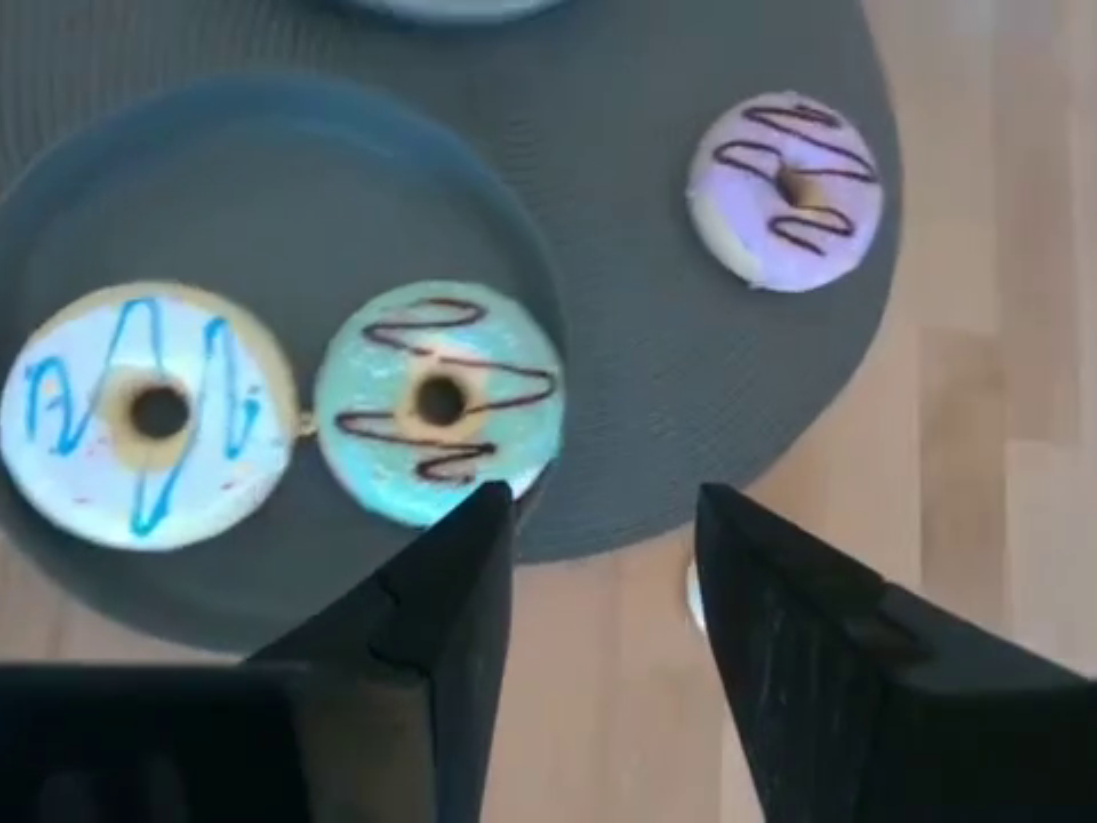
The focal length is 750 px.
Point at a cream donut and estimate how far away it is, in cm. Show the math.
Pixel: (151, 408)
Endpoints: (148, 284), (148, 549)
Apparent span = 549 - 284 = 265 px
Real span ≈ 7.7 cm
Distance from the camera = focal length × real span / apparent span = 750 × 7.7 / 265 = 21.8 cm
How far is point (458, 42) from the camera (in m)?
0.292
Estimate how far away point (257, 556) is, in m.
0.234
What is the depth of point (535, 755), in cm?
26.1
